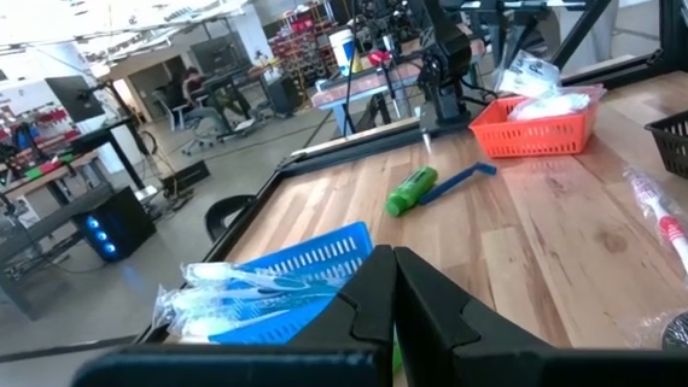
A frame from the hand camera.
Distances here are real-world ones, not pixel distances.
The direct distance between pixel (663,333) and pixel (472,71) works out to 0.57 m.
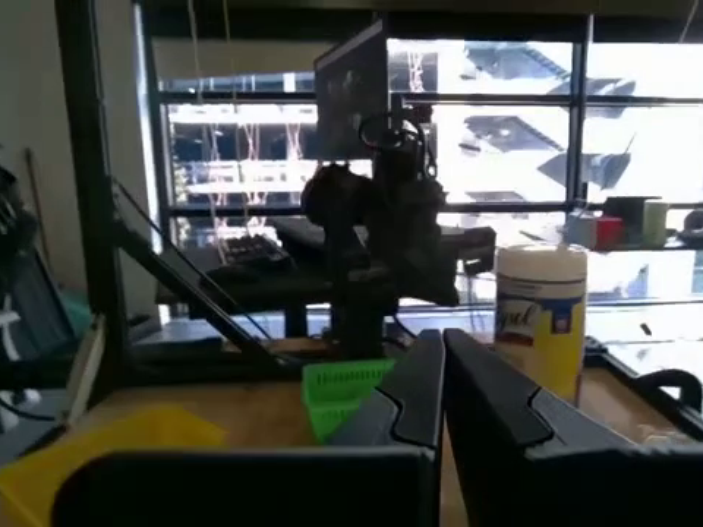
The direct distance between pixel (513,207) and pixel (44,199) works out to 3.16 m.
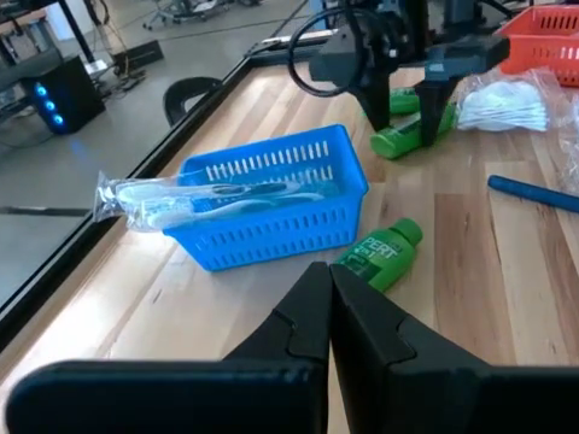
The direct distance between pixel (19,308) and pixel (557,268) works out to 0.41 m.
